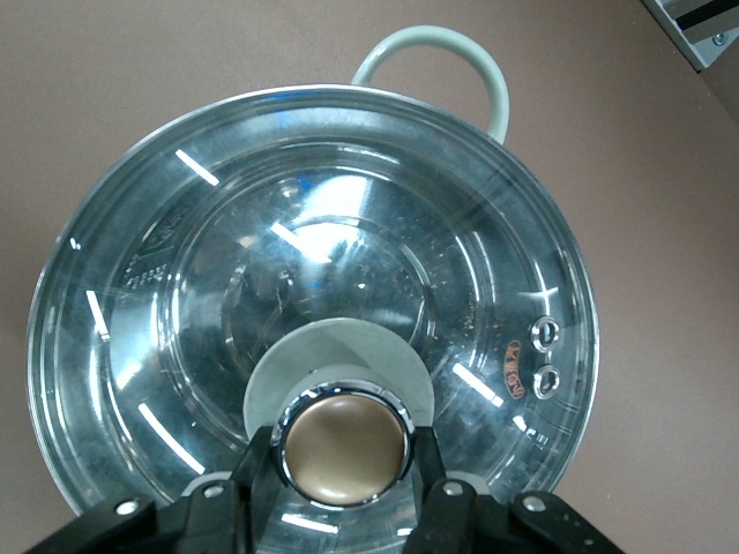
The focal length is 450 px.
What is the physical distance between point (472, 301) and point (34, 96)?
295 mm

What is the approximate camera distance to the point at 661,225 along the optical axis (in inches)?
13.89

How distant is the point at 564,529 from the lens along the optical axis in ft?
0.323

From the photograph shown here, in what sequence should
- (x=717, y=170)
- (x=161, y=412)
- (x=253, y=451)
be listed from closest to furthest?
1. (x=253, y=451)
2. (x=161, y=412)
3. (x=717, y=170)

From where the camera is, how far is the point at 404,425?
0.465 feet

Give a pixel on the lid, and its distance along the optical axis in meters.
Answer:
[312, 254], 0.233 meters

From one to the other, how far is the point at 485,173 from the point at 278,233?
4.09 inches

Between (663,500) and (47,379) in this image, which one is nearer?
(47,379)

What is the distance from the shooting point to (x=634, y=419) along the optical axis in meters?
0.383

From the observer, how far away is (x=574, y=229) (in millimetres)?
342

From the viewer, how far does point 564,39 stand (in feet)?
1.035

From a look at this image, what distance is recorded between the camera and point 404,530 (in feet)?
0.709

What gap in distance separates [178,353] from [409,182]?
14.5 cm

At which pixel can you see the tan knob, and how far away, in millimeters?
(343,439), 139 millimeters

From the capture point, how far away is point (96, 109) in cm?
28.3

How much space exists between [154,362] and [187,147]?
108mm

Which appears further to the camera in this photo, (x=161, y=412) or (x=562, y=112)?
(x=562, y=112)

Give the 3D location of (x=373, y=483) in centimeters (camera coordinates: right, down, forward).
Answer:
(0.0, 6.4, 14.1)

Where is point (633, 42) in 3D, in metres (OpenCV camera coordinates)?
(0.190, -0.175, 0.323)
